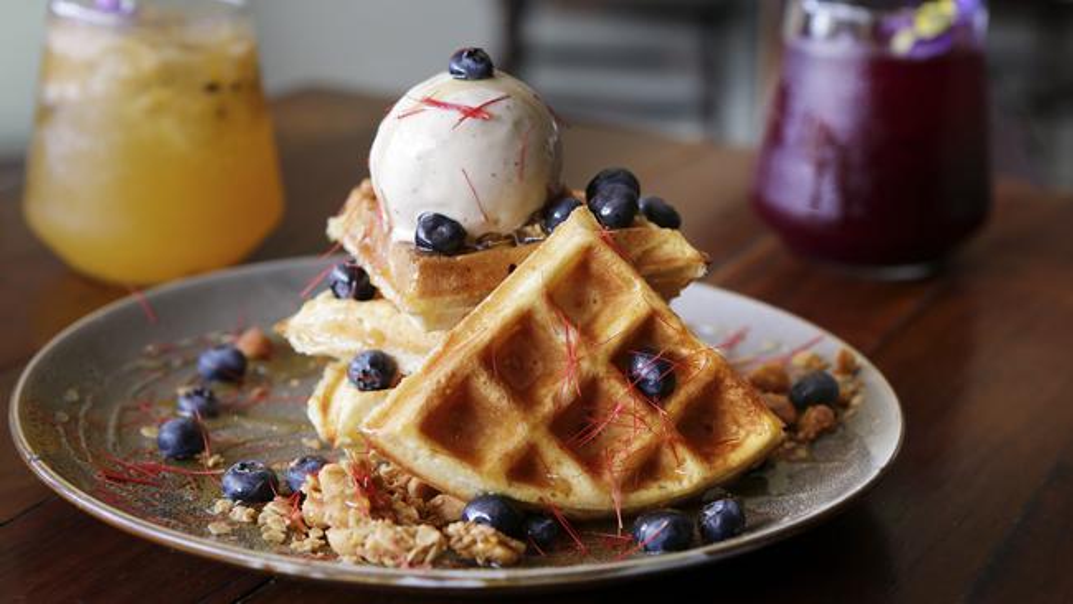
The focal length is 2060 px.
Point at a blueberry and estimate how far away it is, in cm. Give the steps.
Position in the image: (664, 532)
Endpoints: (634, 532), (692, 530)
Size in the image = √((692 − 634)² + (532 − 530)²) = 58 px
True size ≈ 1.5 cm
Depth = focal length × true size ÷ size in the image = 2060 × 1.5 ÷ 58 = 53.3 cm
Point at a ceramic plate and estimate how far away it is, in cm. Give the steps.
Position in the image: (268, 424)
Endpoints: (10, 411), (888, 464)
Size in the image = √((888 − 10)² + (464 − 411)²) = 880 px
True size ≈ 25.3 cm
Depth = focal length × true size ÷ size in the image = 2060 × 25.3 ÷ 880 = 59.2 cm
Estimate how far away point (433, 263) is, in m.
0.557
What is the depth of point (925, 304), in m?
0.746
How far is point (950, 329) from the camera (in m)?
0.719
